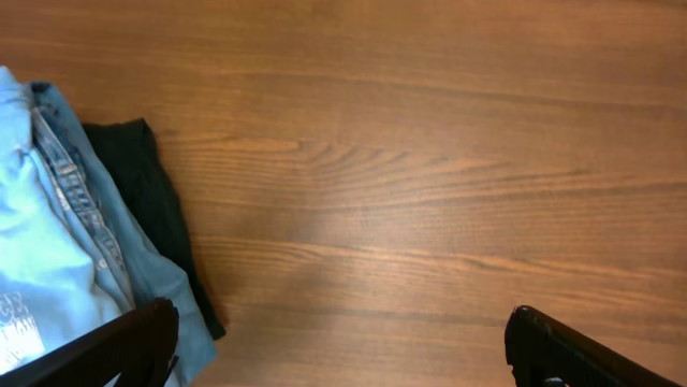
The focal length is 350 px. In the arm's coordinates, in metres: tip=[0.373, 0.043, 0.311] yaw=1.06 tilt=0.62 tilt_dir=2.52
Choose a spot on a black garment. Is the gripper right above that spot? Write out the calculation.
Black garment: at (122, 141)
Where the gripper would land: (321, 265)
Error right in the picture ≈ -0.207 m
Error up in the picture ≈ 0.125 m
Picture right, in the arm's axes = (cos(yaw), sin(yaw)) = (cos(1.06), sin(1.06)) = (0.489, 0.872)
Picture up, in the arm's axes = (-sin(yaw), cos(yaw)) = (-0.872, 0.489)
Move = error right · picture right + error up · picture up = -0.207 · (0.489, 0.872) + 0.125 · (-0.872, 0.489) = (-0.210, -0.119) m
Goal = tip + move = (0.373, 0.043) + (-0.210, -0.119) = (0.163, -0.076) m
Length of the move = √((-0.210)² + (-0.119)²) = 0.241 m
Lined up (within 0.02 m)? 0.241 ≥ 0.02, so no
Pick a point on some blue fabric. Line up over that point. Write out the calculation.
Blue fabric: at (158, 278)
Where the gripper would land: (321, 265)
Error right in the picture ≈ -0.149 m
Error up in the picture ≈ -0.010 m
Picture right, in the arm's axes = (cos(yaw), sin(yaw)) = (cos(1.06), sin(1.06)) = (0.489, 0.872)
Picture up, in the arm's axes = (-sin(yaw), cos(yaw)) = (-0.872, 0.489)
Move = error right · picture right + error up · picture up = -0.149 · (0.489, 0.872) + (-0.010) · (-0.872, 0.489) = (-0.064, -0.135) m
Goal = tip + move = (0.373, 0.043) + (-0.064, -0.135) = (0.309, -0.092) m
Length of the move = √((-0.064)² + (-0.135)²) = 0.149 m
Lined up before the move (within 0.02 m)? 0.149 ≥ 0.02, so no
